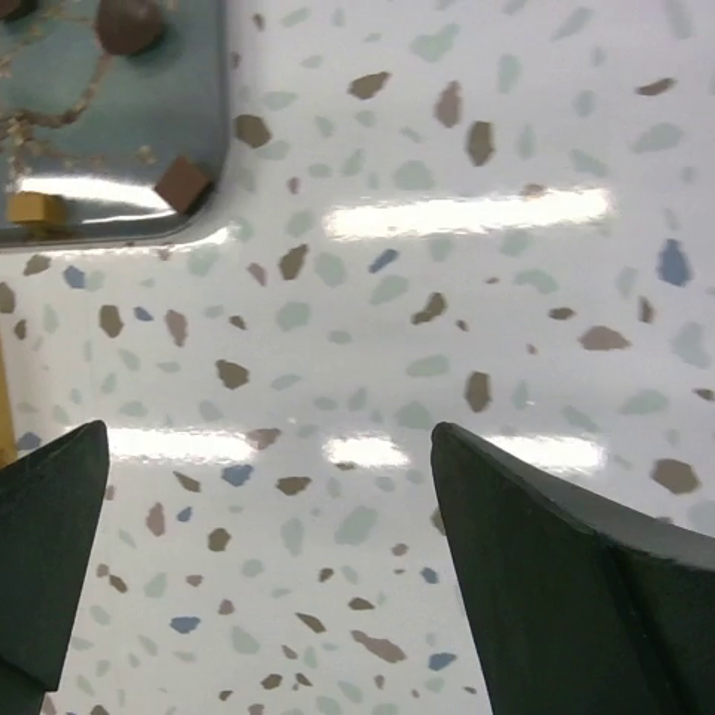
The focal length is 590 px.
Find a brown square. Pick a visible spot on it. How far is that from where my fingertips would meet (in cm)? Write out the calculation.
Where the fingertips would meet: pixel (268, 437), depth ~ 14.9 cm
Brown square: pixel (183, 182), depth ~ 29.1 cm
Ahead = object depth - fingertip depth = 29.1 - 14.9 = 14.2 cm
Right of the fingertips ~ -4.3 cm
Down from the fingertips ~ -10.9 cm
Distance = sqrt(ahead**2 + right**2 + down**2) = sqrt(14.2**2 + (-4.3)**2 + (-10.9)**2) = 18.4 cm
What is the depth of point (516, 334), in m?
0.28
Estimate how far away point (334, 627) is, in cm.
32.9
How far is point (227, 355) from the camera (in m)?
0.32
